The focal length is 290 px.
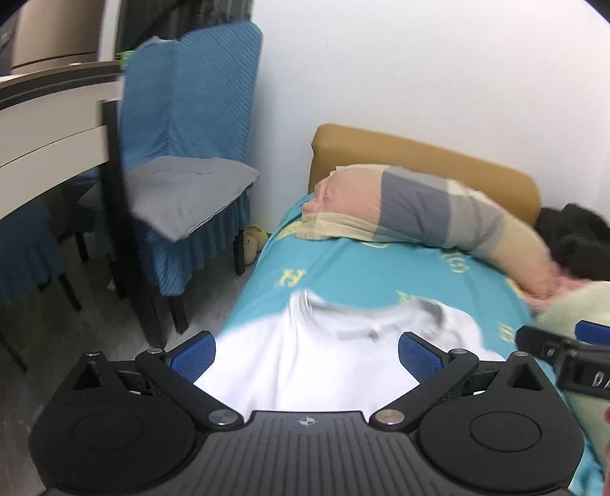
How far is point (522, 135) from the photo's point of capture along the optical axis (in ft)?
2.298

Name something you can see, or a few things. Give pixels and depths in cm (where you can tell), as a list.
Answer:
- blue-covered chair [183,153]
- white T-shirt [305,359]: 26.4 cm
- teal bed sheet [362,267]: 43.0 cm
- desk [46,126]

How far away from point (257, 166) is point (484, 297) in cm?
90.3

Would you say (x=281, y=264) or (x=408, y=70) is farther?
(x=408, y=70)

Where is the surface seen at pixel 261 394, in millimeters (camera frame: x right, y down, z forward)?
(-43, 118, 240)

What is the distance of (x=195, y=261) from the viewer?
724 mm

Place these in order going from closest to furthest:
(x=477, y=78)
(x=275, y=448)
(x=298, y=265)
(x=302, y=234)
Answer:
1. (x=275, y=448)
2. (x=298, y=265)
3. (x=302, y=234)
4. (x=477, y=78)

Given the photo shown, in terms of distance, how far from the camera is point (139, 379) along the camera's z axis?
0.262 feet

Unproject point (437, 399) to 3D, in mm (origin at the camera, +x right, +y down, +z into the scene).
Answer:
(35, 37, 66)

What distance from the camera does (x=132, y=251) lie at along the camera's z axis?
21.51 inches

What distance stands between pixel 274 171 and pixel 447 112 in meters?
0.662

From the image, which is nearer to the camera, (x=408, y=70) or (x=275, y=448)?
(x=275, y=448)

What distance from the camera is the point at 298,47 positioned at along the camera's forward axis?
30.01 inches

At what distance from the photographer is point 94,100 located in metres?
0.315

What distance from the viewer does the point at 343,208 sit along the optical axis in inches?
20.45

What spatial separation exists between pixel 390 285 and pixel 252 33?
2.577 ft

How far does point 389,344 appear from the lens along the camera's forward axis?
295 millimetres

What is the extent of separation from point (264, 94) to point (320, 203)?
0.635 m
